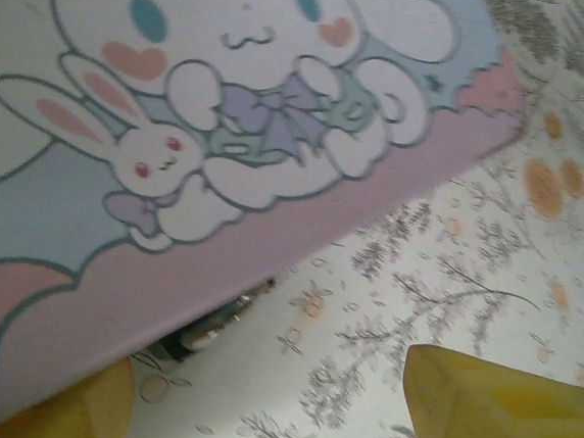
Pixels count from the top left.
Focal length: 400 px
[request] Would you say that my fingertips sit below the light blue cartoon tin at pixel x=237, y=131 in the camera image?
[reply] yes
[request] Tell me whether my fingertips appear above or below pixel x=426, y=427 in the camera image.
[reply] above
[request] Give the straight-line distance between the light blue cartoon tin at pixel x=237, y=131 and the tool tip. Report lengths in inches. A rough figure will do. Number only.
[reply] 2
